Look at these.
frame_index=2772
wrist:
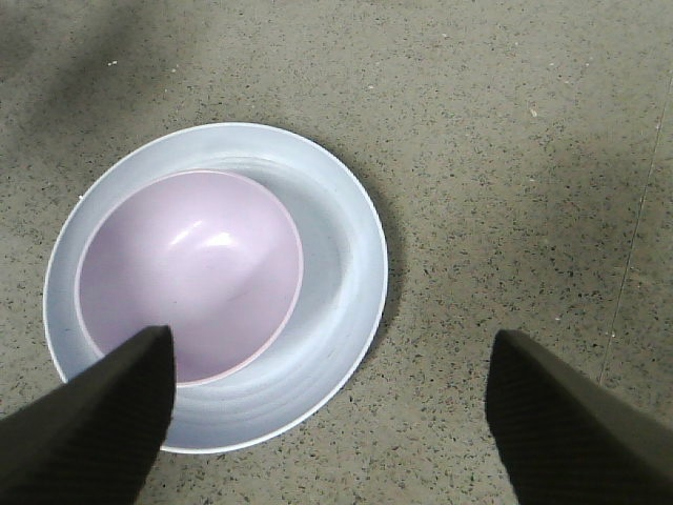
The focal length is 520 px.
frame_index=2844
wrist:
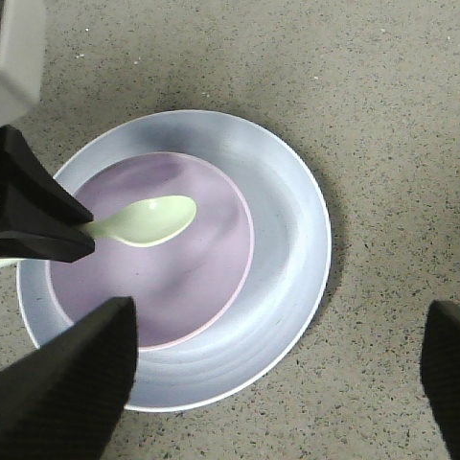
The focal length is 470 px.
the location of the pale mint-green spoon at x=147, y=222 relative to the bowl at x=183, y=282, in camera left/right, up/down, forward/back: 15 mm to the left, 43 mm up and 38 mm back
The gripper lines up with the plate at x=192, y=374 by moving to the left.
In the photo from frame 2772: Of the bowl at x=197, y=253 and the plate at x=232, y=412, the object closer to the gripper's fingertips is the plate.
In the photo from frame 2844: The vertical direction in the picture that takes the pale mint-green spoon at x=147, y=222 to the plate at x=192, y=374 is down.
